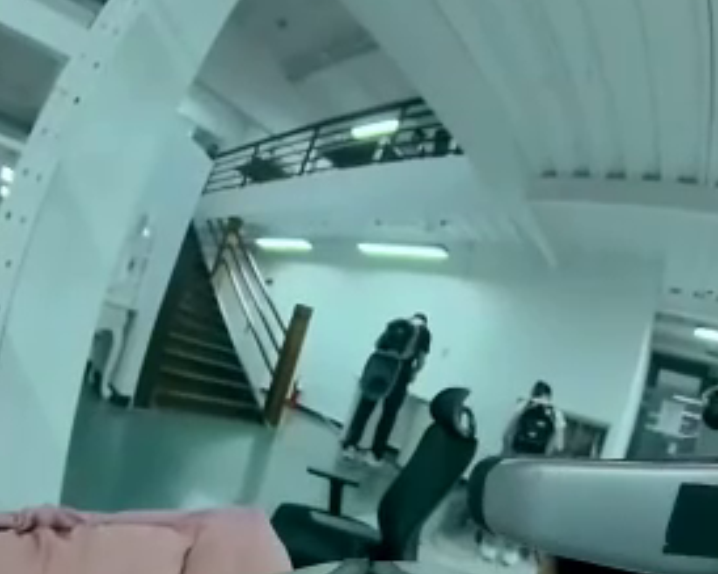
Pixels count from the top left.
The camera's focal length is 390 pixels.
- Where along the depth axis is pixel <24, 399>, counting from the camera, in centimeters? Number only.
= 75.0
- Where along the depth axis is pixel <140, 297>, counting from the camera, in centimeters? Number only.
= 291.6
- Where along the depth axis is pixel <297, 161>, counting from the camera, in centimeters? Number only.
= 461.5
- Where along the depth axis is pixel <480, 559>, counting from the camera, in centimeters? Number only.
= 244.5
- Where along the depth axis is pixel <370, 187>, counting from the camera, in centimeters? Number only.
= 410.1
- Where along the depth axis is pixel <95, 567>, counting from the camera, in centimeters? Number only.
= 31.1
